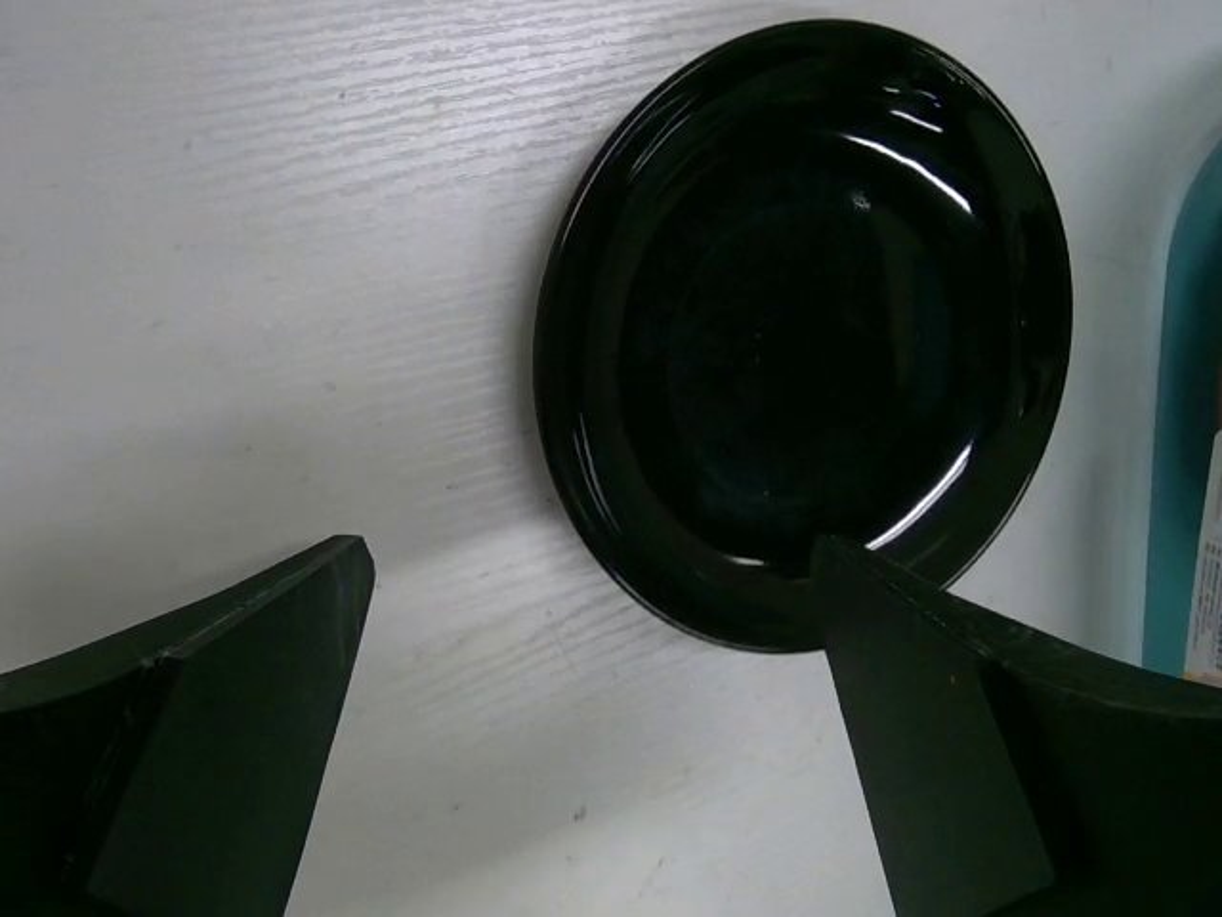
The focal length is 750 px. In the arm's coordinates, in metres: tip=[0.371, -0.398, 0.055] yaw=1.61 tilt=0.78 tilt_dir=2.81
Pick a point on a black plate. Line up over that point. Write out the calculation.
Black plate: pixel (804, 325)
Where the gripper would land: (548, 517)
Error right in the picture ≈ 0.063 m
Error up in the picture ≈ 0.045 m
Picture right, in the arm's axes = (cos(yaw), sin(yaw)) = (cos(1.61), sin(1.61)) = (-0.039, 0.999)
Picture up, in the arm's axes = (-sin(yaw), cos(yaw)) = (-0.999, -0.039)
Move = error right * picture right + error up * picture up = 0.063 * (-0.039, 0.999) + 0.045 * (-0.999, -0.039) = (-0.047, 0.061) m
New position = tip + move = (0.371, -0.398) + (-0.047, 0.061) = (0.324, -0.337) m
Distance to move = sqrt((-0.047)^2 + 0.061^2) = 0.077 m
Lined up before moving (within 0.02 m)? 0.077 >= 0.02, so no
